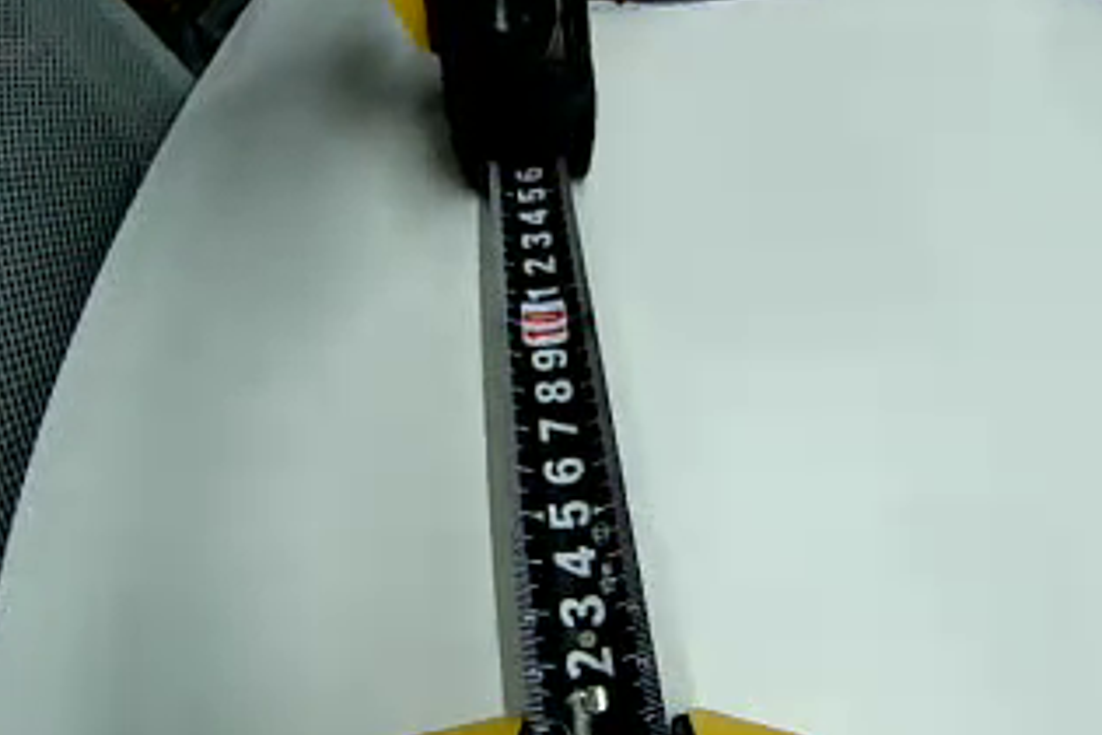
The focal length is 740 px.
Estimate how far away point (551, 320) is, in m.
0.170
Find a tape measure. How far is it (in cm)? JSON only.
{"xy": [592, 705], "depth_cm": 11.5}
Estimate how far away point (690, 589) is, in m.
0.141
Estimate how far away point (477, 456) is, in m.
0.160
